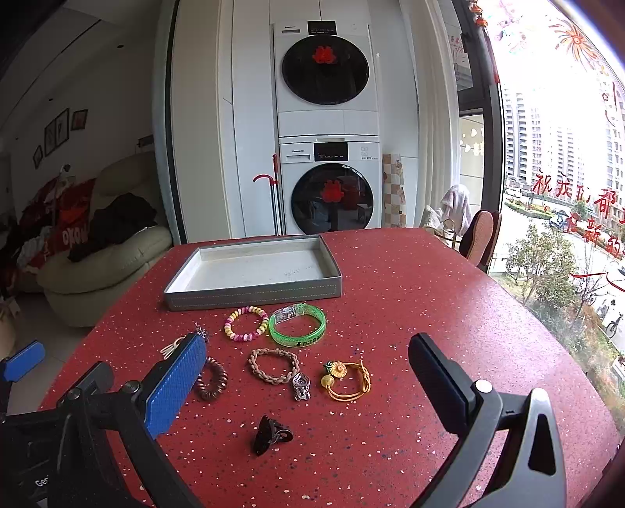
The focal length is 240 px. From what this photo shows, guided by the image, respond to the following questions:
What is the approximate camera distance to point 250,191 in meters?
1.396

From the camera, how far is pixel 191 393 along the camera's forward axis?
216 millimetres

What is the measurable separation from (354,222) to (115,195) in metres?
1.707

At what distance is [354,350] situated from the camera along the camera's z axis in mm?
272

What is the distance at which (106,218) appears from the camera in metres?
1.001

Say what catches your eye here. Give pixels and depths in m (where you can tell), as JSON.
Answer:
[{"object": "green bangle", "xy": [296, 325]}, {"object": "unfilled tray", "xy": [254, 292], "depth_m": 0.357}, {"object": "tabletop", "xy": [410, 304], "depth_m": 0.345}]

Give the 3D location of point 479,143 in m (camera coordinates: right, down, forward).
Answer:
(1.033, -0.735, 1.015)

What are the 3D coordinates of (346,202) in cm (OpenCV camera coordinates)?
(24.3, -38.6, 140.1)

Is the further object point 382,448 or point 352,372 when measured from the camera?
point 352,372

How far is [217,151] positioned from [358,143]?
0.786m

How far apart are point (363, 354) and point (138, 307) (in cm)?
40.4

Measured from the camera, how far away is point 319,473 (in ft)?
0.459

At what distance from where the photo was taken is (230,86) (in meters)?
1.074

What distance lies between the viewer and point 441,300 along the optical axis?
343 millimetres

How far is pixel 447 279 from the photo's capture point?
1.306 ft

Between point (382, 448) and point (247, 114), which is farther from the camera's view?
point (247, 114)

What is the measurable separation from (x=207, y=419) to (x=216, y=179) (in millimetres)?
1100

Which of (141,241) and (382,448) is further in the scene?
(141,241)
